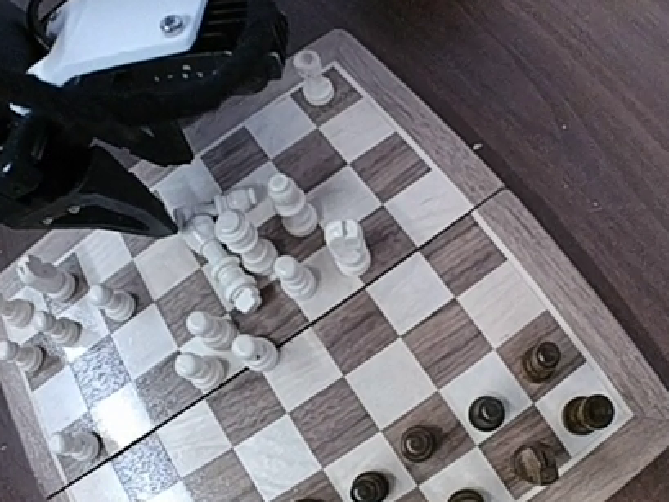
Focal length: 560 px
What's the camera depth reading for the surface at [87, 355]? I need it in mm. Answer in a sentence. The distance between the lens and the surface at [87, 355] is 272 mm.
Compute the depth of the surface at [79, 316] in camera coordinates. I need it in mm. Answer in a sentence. The camera sees the surface at [79, 316] at a depth of 282 mm.
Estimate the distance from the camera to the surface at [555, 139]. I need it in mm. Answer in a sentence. From the viewpoint of this photo, the surface at [555, 139] is 293 mm away.
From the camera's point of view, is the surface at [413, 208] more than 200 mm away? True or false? true
